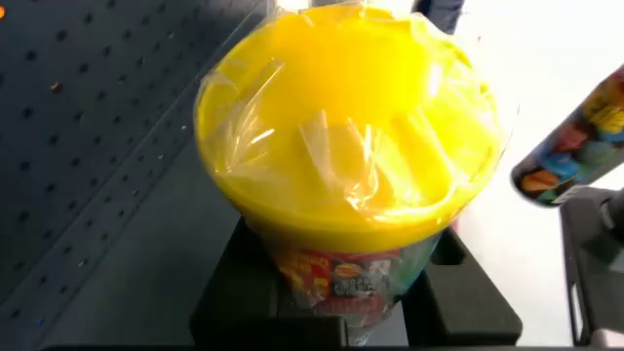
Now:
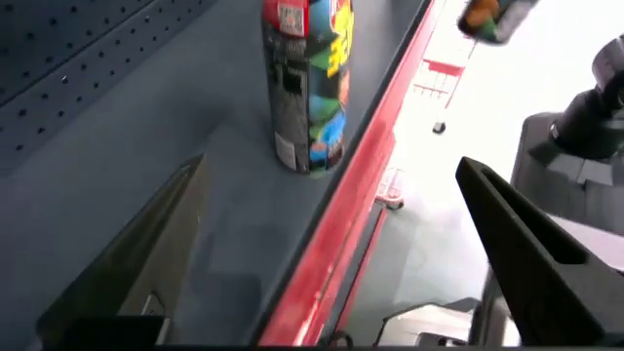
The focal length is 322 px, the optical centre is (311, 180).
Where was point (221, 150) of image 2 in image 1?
out of view
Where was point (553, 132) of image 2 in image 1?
[605, 219]
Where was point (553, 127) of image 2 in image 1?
[603, 210]
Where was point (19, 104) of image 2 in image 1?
out of view
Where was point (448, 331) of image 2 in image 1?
out of view
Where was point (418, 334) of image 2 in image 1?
out of view
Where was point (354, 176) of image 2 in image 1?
out of view
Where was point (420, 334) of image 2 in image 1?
out of view
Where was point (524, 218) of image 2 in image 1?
on the gripper
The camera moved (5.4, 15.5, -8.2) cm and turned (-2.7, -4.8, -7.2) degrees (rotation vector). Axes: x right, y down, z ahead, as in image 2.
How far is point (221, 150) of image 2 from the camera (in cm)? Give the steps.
Same point in image 1: out of view, so can't triangulate
Depth by eye: about 32.0 cm
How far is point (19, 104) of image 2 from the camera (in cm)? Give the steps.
Same point in image 1: out of view, so can't triangulate
Depth by eye: about 29.6 cm
